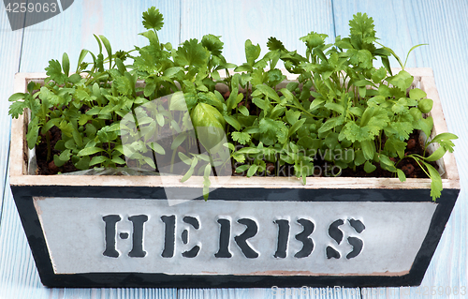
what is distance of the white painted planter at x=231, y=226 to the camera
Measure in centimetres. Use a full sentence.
From the viewpoint of this photo, the white painted planter at x=231, y=226 is 55.8 centimetres away.
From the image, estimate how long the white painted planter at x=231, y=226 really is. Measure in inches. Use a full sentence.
From one end to the other, the white painted planter at x=231, y=226 is roughly 10.8 inches.
